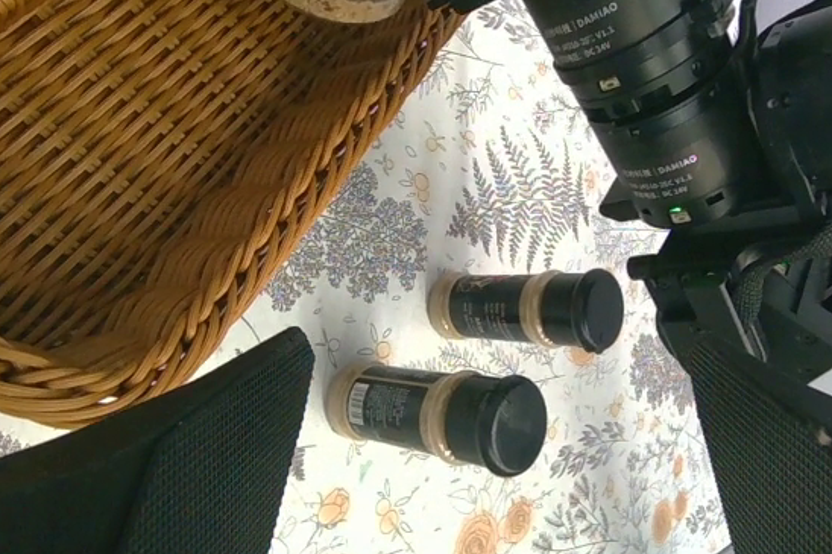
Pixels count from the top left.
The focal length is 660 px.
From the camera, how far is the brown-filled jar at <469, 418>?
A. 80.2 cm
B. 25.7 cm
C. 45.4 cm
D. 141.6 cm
B
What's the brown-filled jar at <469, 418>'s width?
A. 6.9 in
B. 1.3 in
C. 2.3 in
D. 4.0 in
B
